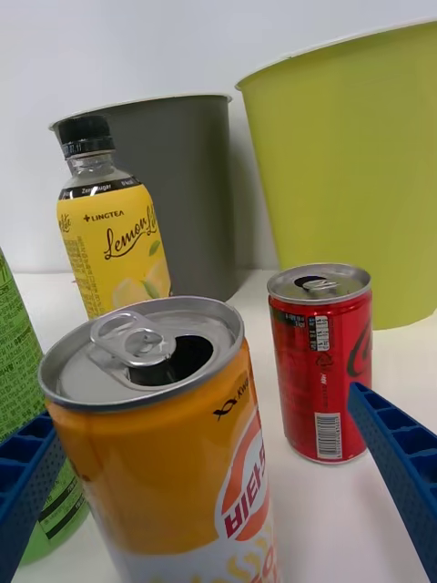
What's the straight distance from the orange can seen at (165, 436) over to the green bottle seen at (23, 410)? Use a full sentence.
The distance from the orange can seen at (165, 436) to the green bottle seen at (23, 410) is 12.1 centimeters.

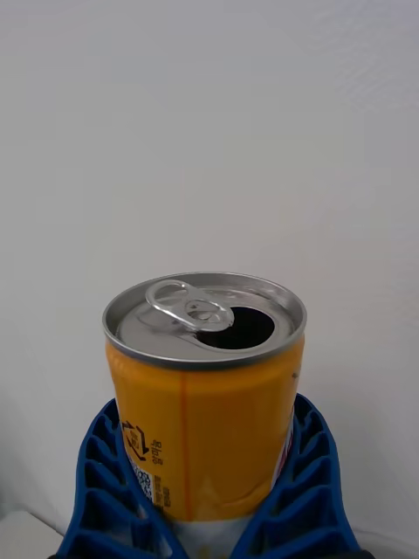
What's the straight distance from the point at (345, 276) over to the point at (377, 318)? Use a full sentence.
The distance from the point at (345, 276) to the point at (377, 318) is 2.6 centimeters.

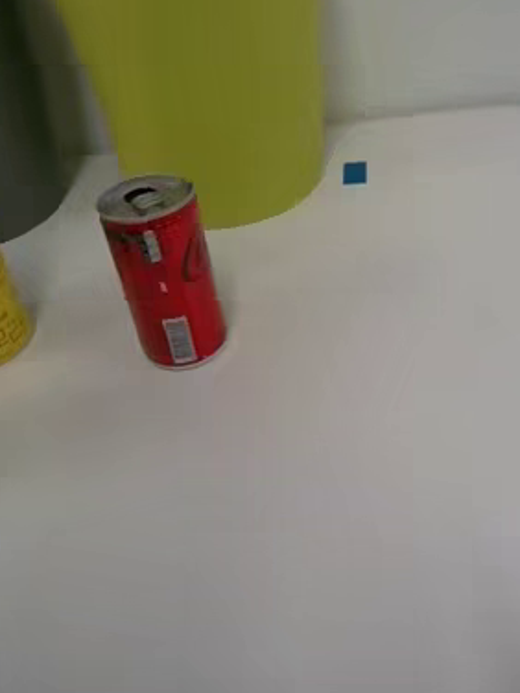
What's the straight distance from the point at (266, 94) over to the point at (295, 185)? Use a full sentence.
The distance from the point at (266, 94) to the point at (295, 185) is 8.2 centimeters.

